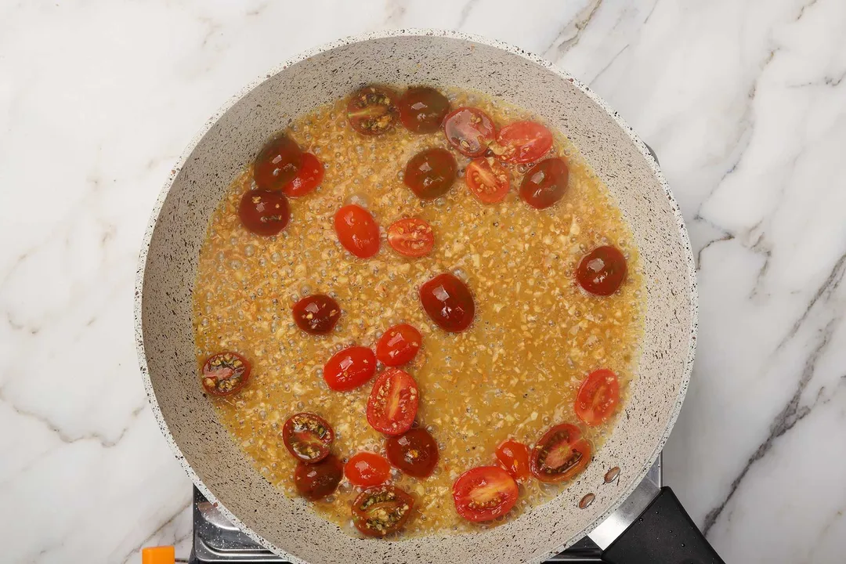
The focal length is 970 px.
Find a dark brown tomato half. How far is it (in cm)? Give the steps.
Position in the image: (381, 510)
Opposite edges: (352, 520), (413, 499)
Apparent size = sqrt((413 - 352)**2 + (520 - 499)**2) = 65 px
Physical size ~ 3.1 cm
Depth = focal length * physical size / apparent size = 970 * 3.1 / 65 = 46.3 cm
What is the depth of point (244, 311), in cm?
49.0
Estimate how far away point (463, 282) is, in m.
0.489
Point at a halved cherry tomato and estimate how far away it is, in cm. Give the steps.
Position in the image: (392, 402)
Opposite edges: (387, 434), (399, 369)
Apparent size = sqrt((399 - 387)**2 + (434 - 369)**2) = 66 px
Physical size ~ 3.3 cm
Depth = focal length * physical size / apparent size = 970 * 3.3 / 66 = 48.5 cm
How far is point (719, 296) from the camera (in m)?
0.538
